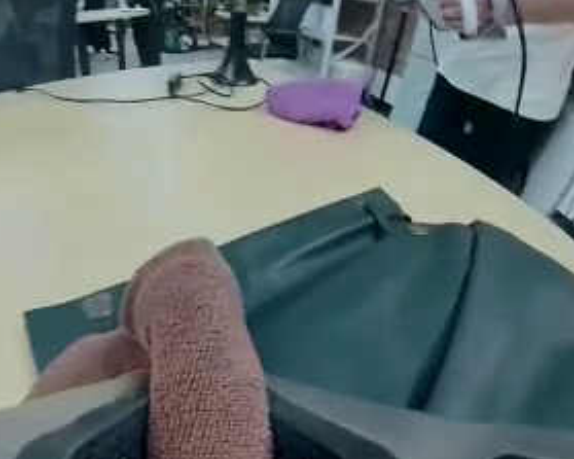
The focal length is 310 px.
Hey, which is nearer the camera, the folded brown cloth located at column 192, row 381 or the backpack located at column 445, row 318? -> folded brown cloth
Based on this photo, what's the distance between the folded brown cloth located at column 192, row 381 and the spot at pixel column 11, row 110? In millimetres, please. Number only. -> 579
Find the real distance, not the image one, between the backpack located at column 445, row 318 and the spot at pixel column 173, row 110. In millimetres, please. Number only. -> 436
Where along the depth axis is the spot at pixel column 177, row 381, counting from the camera? In millimetres, please. Number only. -> 73
What's the spatial distance between the spot at pixel column 221, row 439 and the spot at pixel column 389, row 173? In millimetres, please. Number only. -> 377
How far does the spot at pixel column 221, row 439 lie from the point of view of this shot? In millimetres, please. Number only. -> 66
